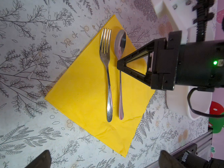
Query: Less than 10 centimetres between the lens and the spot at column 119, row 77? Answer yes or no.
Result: No.
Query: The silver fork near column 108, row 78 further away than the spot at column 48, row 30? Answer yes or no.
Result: Yes.
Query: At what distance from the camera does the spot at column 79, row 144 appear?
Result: 19.0 centimetres.
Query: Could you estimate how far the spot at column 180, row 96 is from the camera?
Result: 29.7 centimetres.
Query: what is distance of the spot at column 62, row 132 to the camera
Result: 17.4 centimetres.
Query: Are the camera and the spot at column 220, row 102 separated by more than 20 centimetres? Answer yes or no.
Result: Yes.
